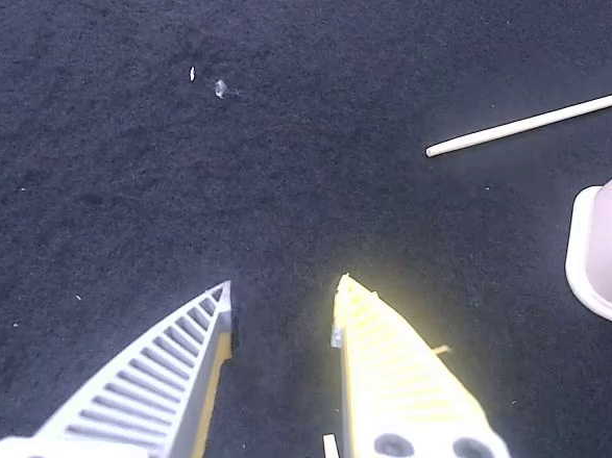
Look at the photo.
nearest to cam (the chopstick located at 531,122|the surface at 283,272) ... surface at 283,272
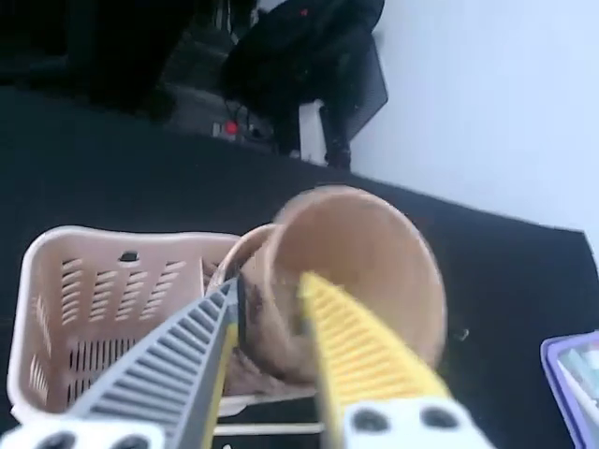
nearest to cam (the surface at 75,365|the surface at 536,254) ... surface at 75,365
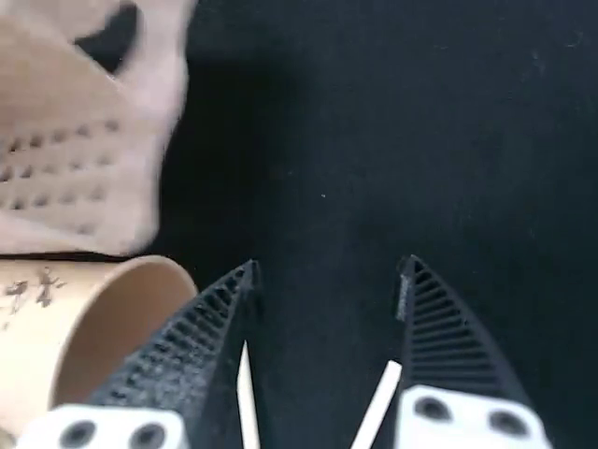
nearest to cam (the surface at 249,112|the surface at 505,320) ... surface at 505,320
